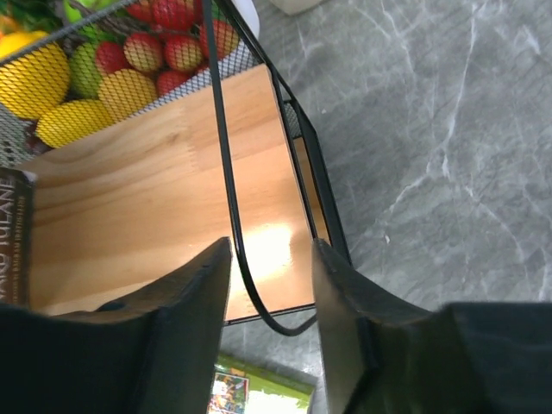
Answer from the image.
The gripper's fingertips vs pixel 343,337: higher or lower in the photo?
higher
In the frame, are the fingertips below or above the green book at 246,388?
above
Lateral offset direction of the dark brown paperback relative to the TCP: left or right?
left
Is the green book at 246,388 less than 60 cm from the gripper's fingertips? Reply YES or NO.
YES
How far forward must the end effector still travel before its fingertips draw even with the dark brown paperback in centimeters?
9.0 cm
